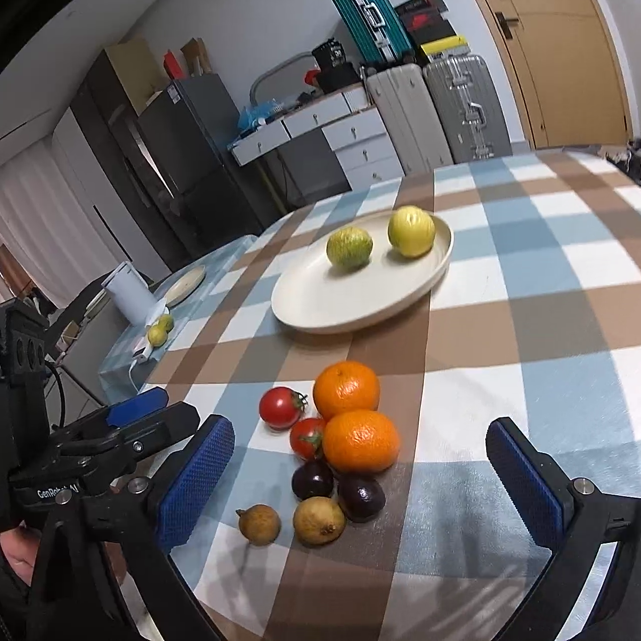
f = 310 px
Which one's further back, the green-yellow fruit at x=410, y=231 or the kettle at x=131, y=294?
The kettle
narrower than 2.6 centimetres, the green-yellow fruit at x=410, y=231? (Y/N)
N
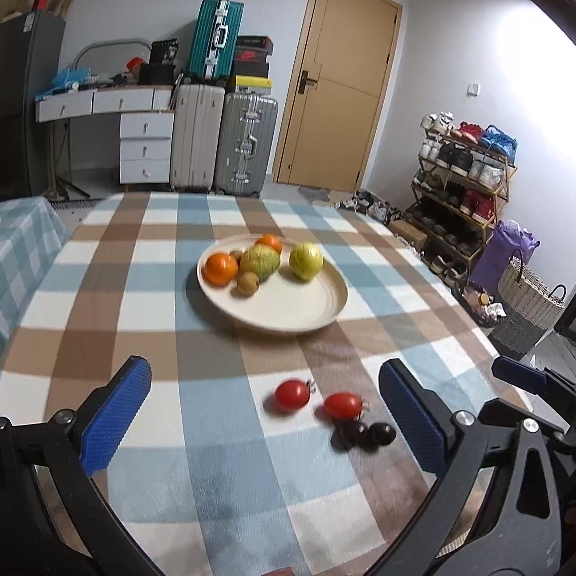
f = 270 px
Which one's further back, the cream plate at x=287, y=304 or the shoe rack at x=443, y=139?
The shoe rack
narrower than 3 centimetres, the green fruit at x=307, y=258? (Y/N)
N
